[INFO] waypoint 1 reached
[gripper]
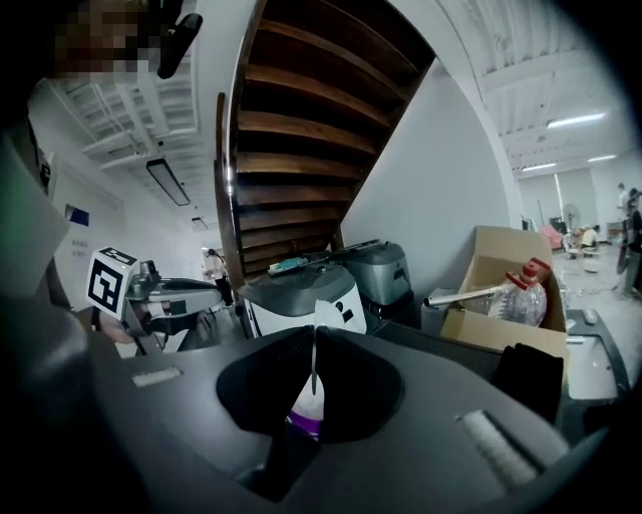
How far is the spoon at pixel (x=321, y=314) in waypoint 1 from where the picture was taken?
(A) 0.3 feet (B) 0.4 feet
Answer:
B
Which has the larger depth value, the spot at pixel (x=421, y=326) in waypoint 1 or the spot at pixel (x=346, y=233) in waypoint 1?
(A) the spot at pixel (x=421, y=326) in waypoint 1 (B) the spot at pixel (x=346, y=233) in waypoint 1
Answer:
B
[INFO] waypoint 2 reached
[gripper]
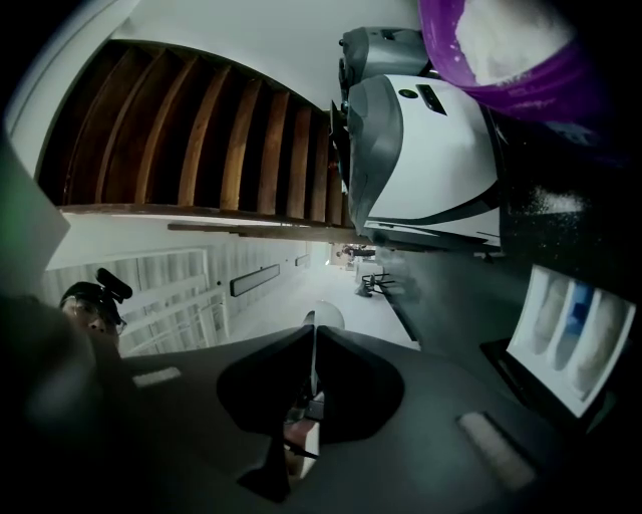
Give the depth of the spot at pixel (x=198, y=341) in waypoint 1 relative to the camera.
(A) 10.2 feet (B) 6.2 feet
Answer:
B
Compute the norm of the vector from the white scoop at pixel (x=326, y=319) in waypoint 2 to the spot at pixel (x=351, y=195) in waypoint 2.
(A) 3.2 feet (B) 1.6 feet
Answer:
B
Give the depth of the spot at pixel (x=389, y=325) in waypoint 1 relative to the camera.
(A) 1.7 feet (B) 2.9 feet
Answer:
A
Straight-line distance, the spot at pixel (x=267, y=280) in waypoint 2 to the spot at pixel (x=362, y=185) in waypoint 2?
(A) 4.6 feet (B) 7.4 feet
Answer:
B
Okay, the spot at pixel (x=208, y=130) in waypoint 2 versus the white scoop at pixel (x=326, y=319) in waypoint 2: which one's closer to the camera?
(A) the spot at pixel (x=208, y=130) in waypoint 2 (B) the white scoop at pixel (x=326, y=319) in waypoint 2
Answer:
B
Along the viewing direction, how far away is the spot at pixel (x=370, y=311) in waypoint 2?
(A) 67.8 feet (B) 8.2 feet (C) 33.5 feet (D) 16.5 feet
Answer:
B
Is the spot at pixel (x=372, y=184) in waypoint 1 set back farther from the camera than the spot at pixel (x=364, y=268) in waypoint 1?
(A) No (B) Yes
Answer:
B
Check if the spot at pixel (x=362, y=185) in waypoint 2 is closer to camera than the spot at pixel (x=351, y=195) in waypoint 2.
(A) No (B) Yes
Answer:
B
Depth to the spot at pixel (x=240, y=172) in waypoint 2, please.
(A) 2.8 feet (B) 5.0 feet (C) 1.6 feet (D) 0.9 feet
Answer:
A
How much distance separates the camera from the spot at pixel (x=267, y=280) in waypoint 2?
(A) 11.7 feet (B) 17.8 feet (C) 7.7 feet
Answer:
C
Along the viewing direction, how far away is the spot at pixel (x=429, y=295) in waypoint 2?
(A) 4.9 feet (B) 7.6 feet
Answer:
A
